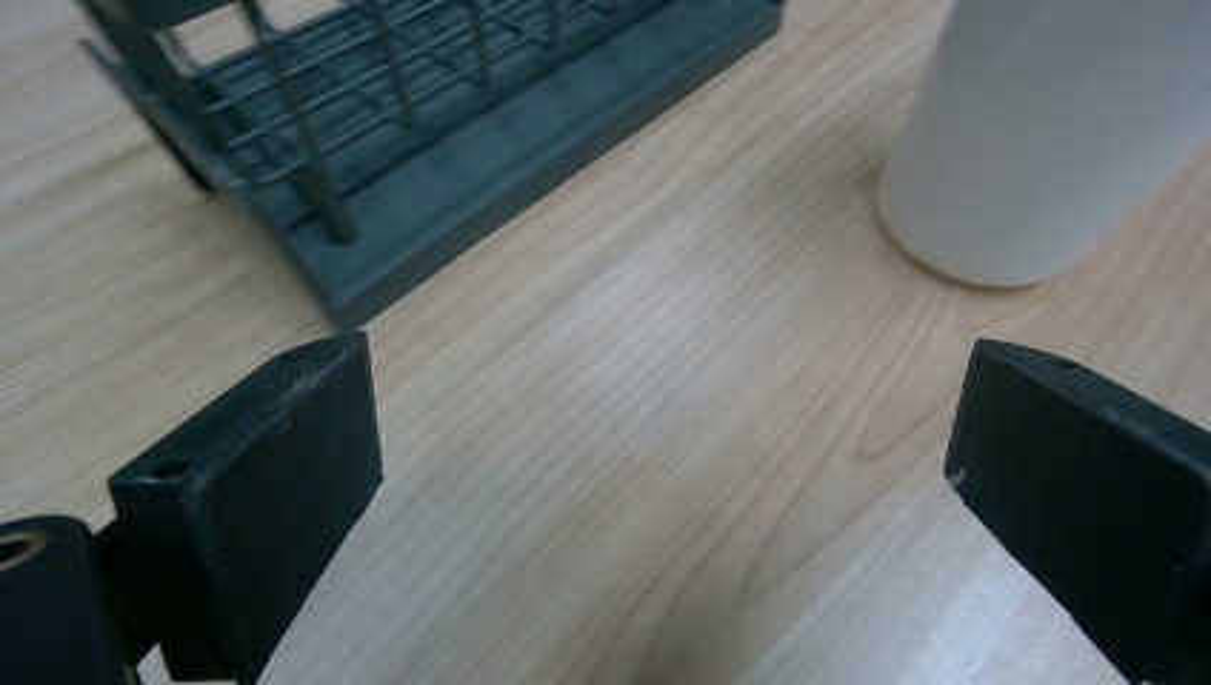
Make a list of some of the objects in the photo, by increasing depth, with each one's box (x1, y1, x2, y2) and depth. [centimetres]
1. white cylindrical container: [877, 0, 1211, 285], 14.9 cm
2. dark green dish rack: [80, 0, 780, 328], 19.5 cm

